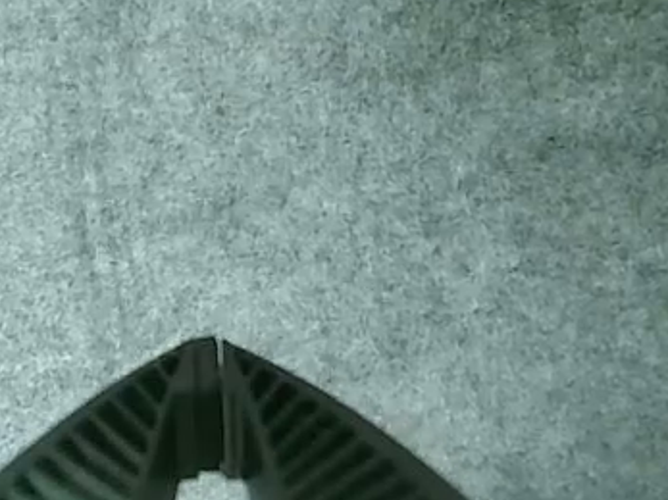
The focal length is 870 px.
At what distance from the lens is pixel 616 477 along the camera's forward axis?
25.9 cm

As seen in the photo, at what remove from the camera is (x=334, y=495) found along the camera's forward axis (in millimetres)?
96

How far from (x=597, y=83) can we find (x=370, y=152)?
0.212 feet

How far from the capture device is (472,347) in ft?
0.835

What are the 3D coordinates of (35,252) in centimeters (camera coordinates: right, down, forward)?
(-8.9, 0.1, 25.3)

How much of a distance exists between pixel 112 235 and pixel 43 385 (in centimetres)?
5.1

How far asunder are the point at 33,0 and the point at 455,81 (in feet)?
0.402

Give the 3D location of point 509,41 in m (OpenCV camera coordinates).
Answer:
(0.048, -0.058, 0.242)

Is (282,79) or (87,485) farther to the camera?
(282,79)

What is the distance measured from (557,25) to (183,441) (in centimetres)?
17.2

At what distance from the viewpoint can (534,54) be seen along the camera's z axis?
24.3 centimetres

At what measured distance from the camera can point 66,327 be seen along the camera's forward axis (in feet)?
0.841

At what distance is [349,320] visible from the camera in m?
0.254

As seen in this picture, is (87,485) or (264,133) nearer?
(87,485)

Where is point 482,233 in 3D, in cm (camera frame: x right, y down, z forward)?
(4.2, -0.5, 25.0)

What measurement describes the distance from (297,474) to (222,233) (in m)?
0.157

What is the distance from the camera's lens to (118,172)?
24.9 cm

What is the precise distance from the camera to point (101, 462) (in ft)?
0.331

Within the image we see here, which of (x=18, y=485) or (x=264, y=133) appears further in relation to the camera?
(x=264, y=133)

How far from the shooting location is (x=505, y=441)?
25.8 cm
